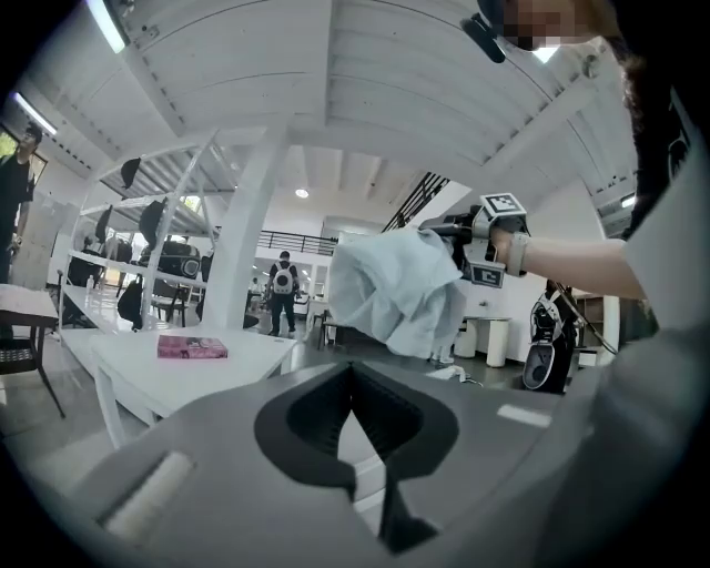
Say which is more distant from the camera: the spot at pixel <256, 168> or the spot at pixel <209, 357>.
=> The spot at pixel <256, 168>
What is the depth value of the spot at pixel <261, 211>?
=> ~1.22 m
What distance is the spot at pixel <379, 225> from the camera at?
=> ~7.60 m
